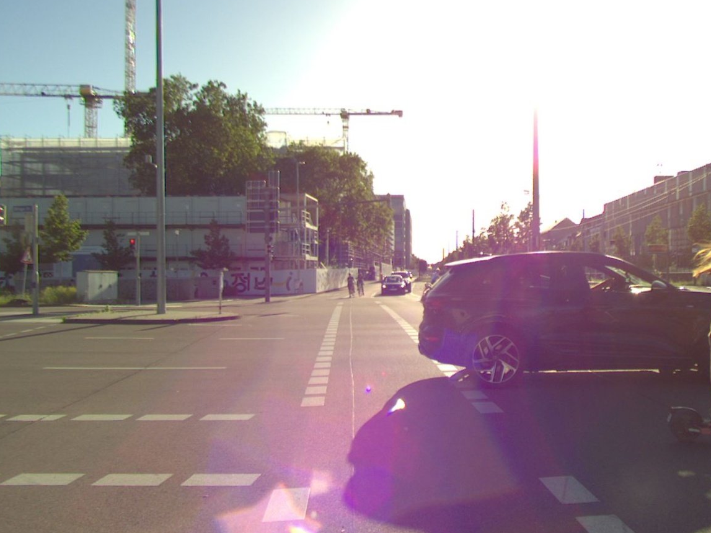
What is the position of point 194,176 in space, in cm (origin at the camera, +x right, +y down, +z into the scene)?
(-1768, -964, 7107)

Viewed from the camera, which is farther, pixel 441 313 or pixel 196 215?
pixel 196 215

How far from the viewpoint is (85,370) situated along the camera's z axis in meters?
9.99

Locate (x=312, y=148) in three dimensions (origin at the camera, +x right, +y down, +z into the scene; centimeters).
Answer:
(-526, -1441, 7893)

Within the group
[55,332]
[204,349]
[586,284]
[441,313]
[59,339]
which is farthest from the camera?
[55,332]

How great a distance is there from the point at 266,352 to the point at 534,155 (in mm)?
26000

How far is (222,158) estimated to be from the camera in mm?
64202

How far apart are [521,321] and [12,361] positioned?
28.6 feet

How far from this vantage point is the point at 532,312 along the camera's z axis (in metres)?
7.32

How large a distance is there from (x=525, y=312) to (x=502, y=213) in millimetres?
42163

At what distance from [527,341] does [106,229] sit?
5305 centimetres

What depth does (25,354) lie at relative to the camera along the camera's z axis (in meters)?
11.8

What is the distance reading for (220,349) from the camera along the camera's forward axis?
12.1m

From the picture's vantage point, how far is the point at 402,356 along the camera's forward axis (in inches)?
296

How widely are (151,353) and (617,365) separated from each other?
821 cm

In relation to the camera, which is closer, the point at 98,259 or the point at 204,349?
the point at 204,349

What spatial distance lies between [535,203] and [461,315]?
27.7m

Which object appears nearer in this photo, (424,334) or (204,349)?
(424,334)

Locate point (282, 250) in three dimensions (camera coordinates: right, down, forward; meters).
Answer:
(-6.63, -1.42, 58.70)

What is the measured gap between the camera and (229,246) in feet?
186

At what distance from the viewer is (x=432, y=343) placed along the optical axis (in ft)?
24.8

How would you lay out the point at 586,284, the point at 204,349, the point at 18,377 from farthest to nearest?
the point at 204,349 → the point at 18,377 → the point at 586,284

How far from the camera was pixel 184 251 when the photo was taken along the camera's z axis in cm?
5757
